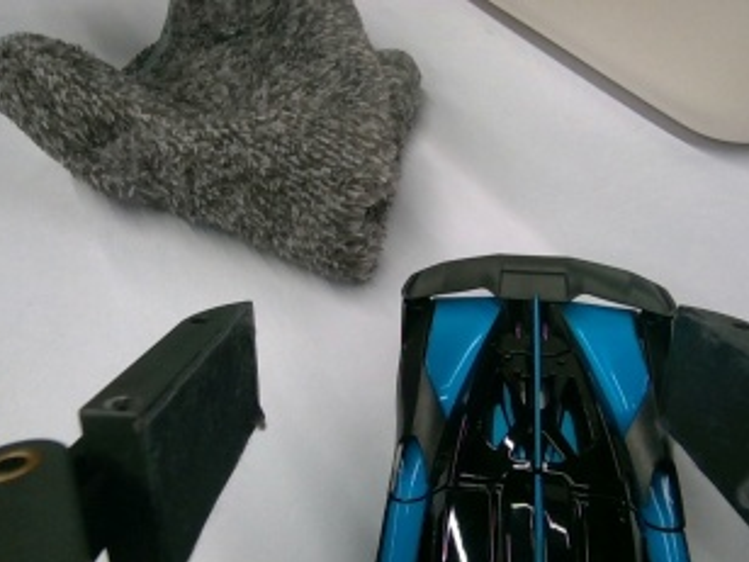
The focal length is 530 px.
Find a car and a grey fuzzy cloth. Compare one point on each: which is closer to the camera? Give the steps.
Car: at (536, 490), depth ≈ 10.6 cm
Grey fuzzy cloth: at (241, 130), depth ≈ 17.4 cm
Depths: 10.6 < 17.4
Closer to the camera: car
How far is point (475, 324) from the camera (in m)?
0.133
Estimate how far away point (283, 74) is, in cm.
20.0
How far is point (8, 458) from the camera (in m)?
0.060
